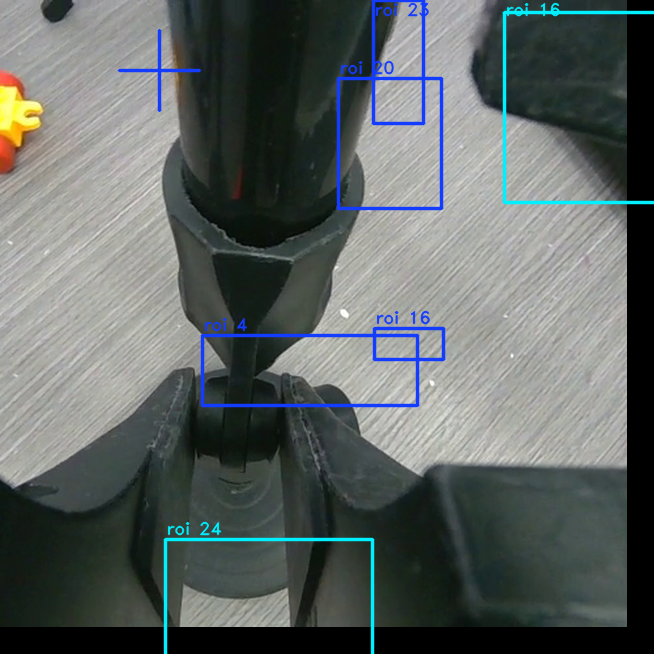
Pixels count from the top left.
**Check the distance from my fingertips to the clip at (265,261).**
54 mm

